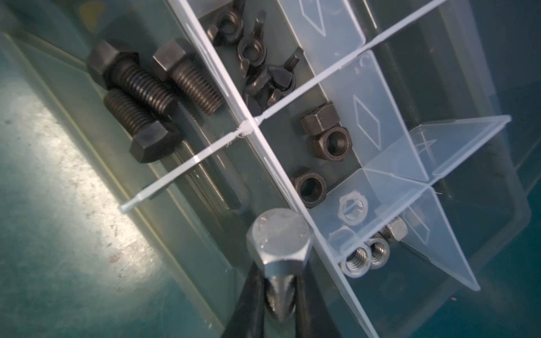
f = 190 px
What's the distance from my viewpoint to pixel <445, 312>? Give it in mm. 181 mm
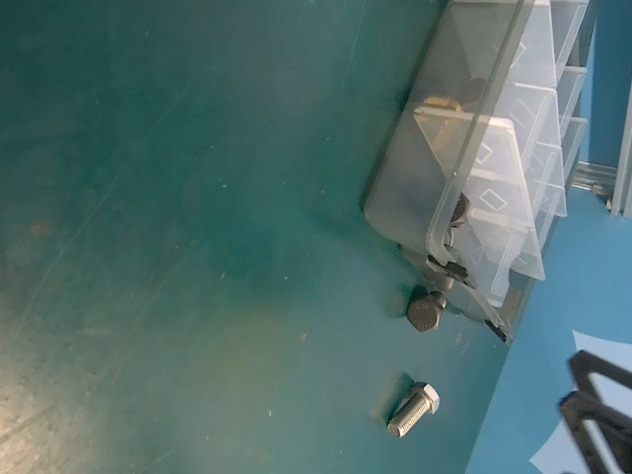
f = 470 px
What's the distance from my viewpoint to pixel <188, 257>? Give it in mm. 166 mm
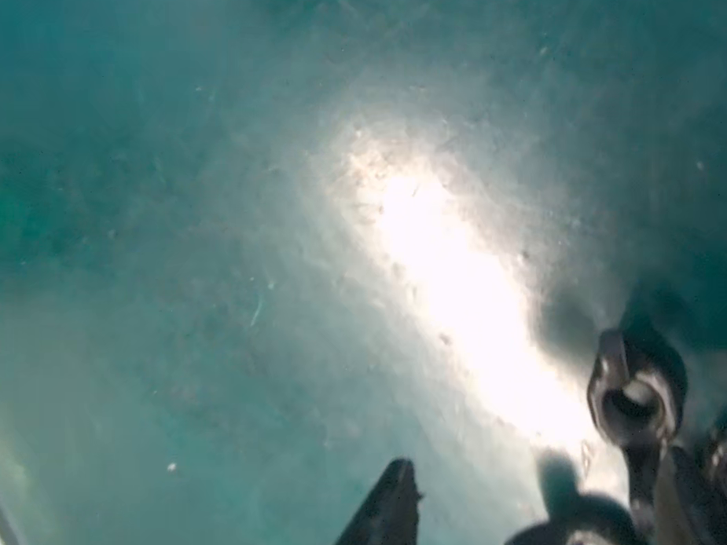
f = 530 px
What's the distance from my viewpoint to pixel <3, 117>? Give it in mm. 209 mm
